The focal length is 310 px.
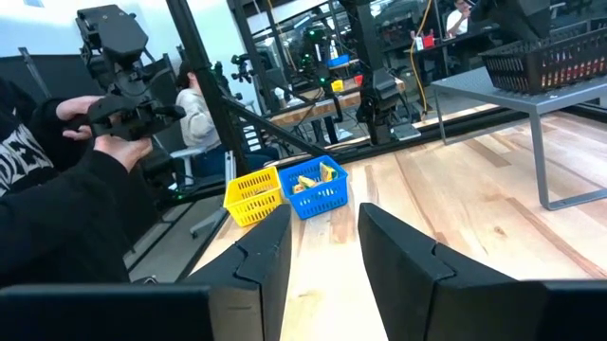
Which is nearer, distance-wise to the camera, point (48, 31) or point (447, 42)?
point (48, 31)

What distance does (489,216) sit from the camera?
1.319ft

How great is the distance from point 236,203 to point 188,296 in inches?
21.41

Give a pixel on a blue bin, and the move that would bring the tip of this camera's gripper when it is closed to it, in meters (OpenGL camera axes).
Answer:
[318, 189], offset (0.016, -0.018, -0.421)

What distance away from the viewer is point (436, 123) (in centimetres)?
75.0

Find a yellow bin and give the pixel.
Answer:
(252,197)

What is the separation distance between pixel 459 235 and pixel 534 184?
0.504ft

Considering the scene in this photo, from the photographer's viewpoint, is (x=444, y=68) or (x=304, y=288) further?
(x=444, y=68)

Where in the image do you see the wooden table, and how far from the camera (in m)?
(455,218), 0.421 m

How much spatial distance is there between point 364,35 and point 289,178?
0.34m

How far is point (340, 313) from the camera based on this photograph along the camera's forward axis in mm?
332

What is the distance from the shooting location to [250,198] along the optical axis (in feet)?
1.86

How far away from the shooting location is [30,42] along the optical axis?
91.27 inches

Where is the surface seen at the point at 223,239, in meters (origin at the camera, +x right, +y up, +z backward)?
(-0.146, -0.131, -0.570)

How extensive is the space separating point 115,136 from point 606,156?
702 millimetres

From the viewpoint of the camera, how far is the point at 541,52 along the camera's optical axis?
346 mm

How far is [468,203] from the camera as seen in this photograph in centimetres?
44.4

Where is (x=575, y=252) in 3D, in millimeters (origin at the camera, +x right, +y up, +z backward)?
(276, -85, -309)

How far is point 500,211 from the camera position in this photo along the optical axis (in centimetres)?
40.4

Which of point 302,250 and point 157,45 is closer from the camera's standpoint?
point 302,250
